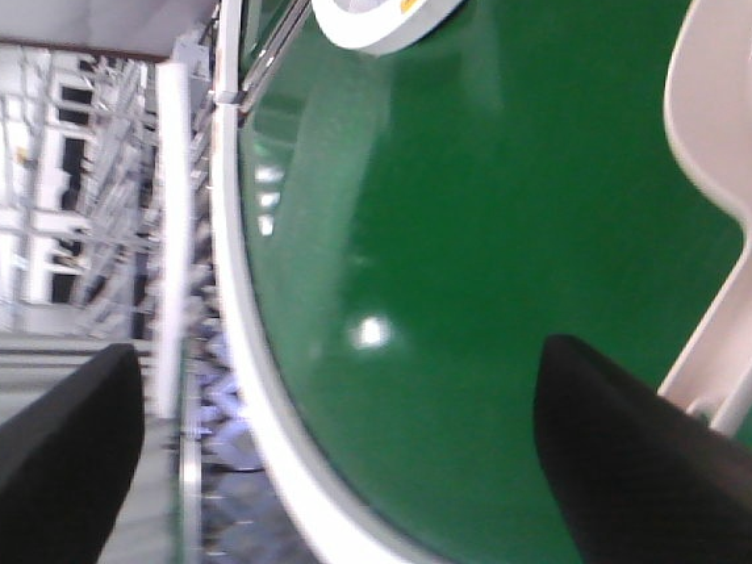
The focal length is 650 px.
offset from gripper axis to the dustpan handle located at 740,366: Right 160 millimeters; down 78 millimeters.
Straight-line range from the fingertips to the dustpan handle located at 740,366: 213 millimeters.
